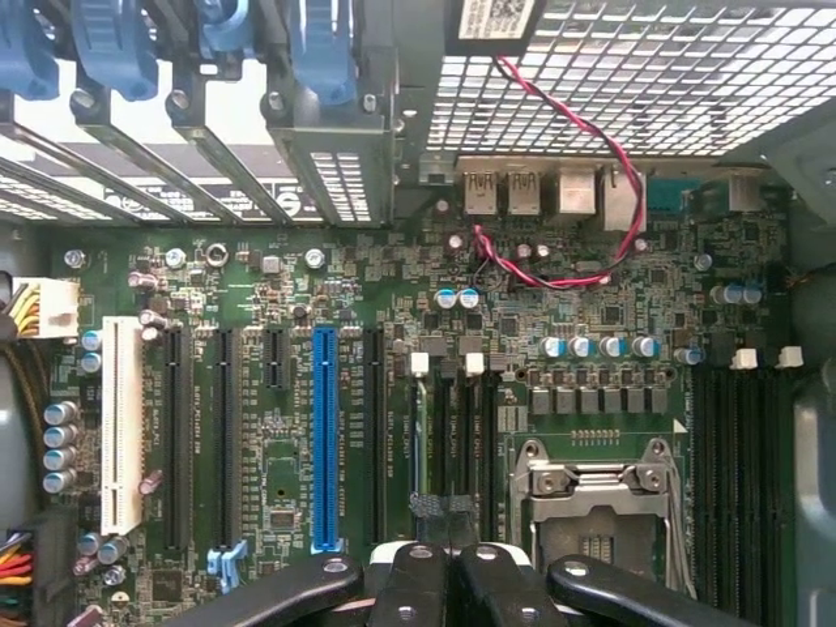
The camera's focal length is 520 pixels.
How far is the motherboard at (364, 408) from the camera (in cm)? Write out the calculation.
Actual span ≈ 29.1 cm
Endpoints: (77, 418), (744, 395)
Apparent span = √((744 − 77)² + (418 − 395)²) = 667 px
Distance from the camera = focal length × actual span ÷ apparent span = 520 × 29.1 ÷ 667 = 22.7 cm
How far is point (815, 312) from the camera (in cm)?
22.1
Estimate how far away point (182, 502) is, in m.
0.211
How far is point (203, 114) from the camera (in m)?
0.114
